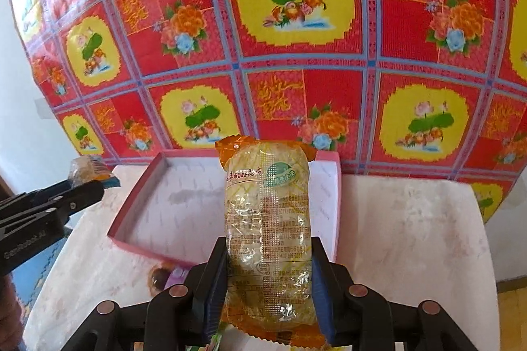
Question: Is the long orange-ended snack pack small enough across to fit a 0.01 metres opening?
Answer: No

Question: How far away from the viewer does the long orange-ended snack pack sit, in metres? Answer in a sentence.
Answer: The depth at the long orange-ended snack pack is 0.105 metres.

